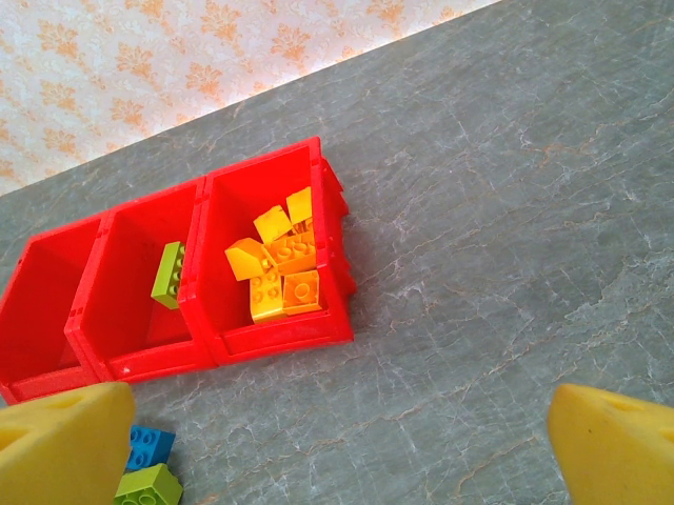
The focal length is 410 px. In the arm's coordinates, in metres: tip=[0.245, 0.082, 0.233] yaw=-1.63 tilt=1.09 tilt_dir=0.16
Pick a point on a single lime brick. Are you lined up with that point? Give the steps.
Single lime brick: at (170, 274)
Where the gripper would land if it went straight down: (473, 481)
Gap right in the picture ≈ -0.260 m
Gap up in the picture ≈ 0.188 m
Picture right, in the arm's axes = (cos(yaw), sin(yaw)) = (cos(-1.63), sin(-1.63)) = (-0.059, -0.998)
Picture up, in the arm's axes = (-sin(yaw), cos(yaw)) = (0.998, -0.059)
Move = gap right * picture right + gap up * picture up = -0.260 * (-0.059, -0.998) + 0.188 * (0.998, -0.059) = (0.203, 0.248) m
Target = tip + move = (0.245, 0.082) + (0.203, 0.248) = (0.448, 0.330) m
Length of the move = sqrt(0.203^2 + 0.248^2) = 0.320 m
Lined up (within 0.02 m)? 0.320 >= 0.02, so no
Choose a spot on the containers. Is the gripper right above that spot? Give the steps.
Containers: at (262, 338)
Where the gripper would land if it went straight down: (473, 481)
Gap right in the picture ≈ -0.140 m
Gap up in the picture ≈ 0.102 m
Picture right, in the arm's axes = (cos(yaw), sin(yaw)) = (cos(-1.63), sin(-1.63)) = (-0.059, -0.998)
Picture up, in the arm's axes = (-sin(yaw), cos(yaw)) = (0.998, -0.059)
Move = gap right * picture right + gap up * picture up = -0.140 * (-0.059, -0.998) + 0.102 * (0.998, -0.059) = (0.110, 0.134) m
Target = tip + move = (0.245, 0.082) + (0.110, 0.134) = (0.355, 0.216) m
Length of the move = sqrt(0.110^2 + 0.134^2) = 0.173 m
Lined up (within 0.02 m)? 0.173 >= 0.02, so no
